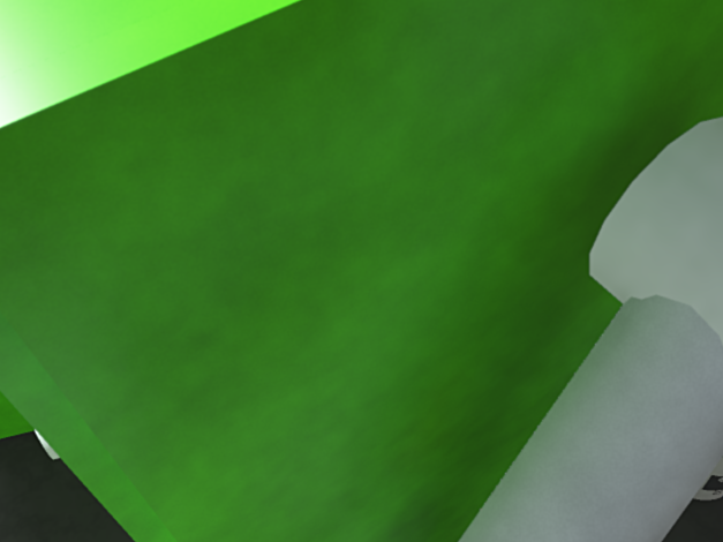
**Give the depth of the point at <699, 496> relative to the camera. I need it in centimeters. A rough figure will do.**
around 74cm

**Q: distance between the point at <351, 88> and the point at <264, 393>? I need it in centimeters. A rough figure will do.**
around 14cm

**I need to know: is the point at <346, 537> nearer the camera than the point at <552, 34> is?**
no

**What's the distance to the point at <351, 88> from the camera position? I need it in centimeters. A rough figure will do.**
around 23cm

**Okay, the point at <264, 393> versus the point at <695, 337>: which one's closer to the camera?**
the point at <695, 337>

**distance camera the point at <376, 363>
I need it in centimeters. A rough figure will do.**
around 36cm

